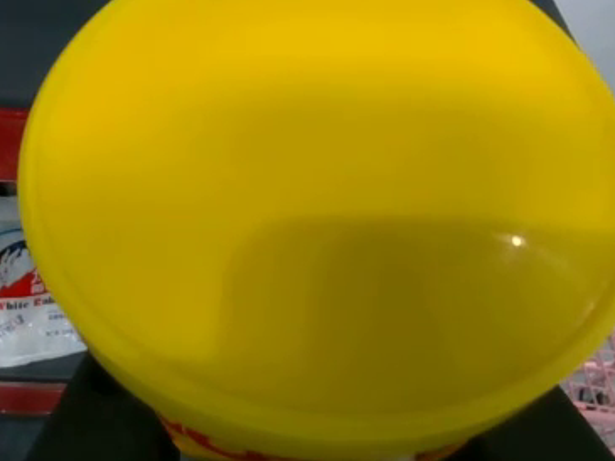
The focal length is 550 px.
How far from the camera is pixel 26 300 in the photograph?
2.033ft

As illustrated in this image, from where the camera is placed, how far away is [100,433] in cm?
7.6

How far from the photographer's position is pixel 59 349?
0.614 meters

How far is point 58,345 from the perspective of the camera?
2.016 feet

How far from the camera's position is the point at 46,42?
12.43 inches

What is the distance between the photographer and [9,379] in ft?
1.963
